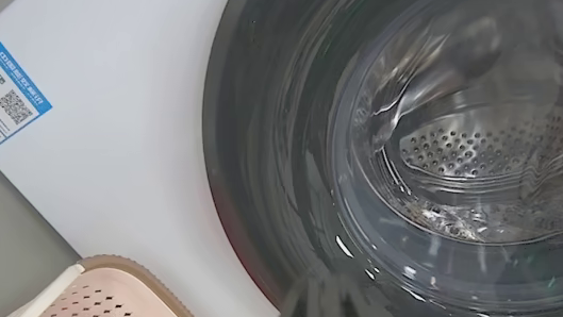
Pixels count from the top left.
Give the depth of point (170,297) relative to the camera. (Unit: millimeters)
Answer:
535mm
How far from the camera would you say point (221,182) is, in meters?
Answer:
0.487m
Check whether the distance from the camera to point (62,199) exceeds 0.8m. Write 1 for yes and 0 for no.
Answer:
0
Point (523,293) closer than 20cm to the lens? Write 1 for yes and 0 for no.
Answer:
0
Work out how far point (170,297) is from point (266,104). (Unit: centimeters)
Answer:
22.5cm
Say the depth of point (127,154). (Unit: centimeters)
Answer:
53.5cm
